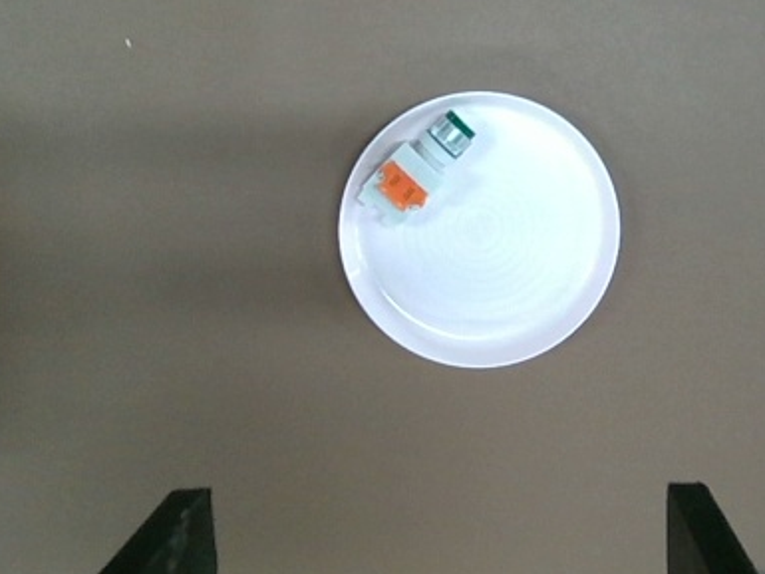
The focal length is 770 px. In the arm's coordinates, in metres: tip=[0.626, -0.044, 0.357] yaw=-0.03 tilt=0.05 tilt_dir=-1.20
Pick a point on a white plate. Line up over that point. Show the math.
White plate: pixel (493, 271)
Spot straight below the gripper: (459, 224)
Offset right in the image ≈ 0.022 m
Offset up in the image ≈ -0.031 m
Image right, in the arm's axes = (cos(yaw), sin(yaw)) = (cos(-0.03), sin(-0.03)) = (1.000, -0.030)
Image up, in the arm's axes = (-sin(yaw), cos(yaw)) = (0.030, 1.000)
Move = offset right × image right + offset up × image up = 0.022 × (1.000, -0.030) + (-0.031) × (0.030, 1.000) = (0.021, -0.032) m
New position = tip + move = (0.626, -0.044) + (0.021, -0.032) = (0.647, -0.076) m
Distance to move = √(0.021² + (-0.032)²) = 0.038 m
Lined up to begin with (within 0.02 m)? 0.038 ≥ 0.02, so no
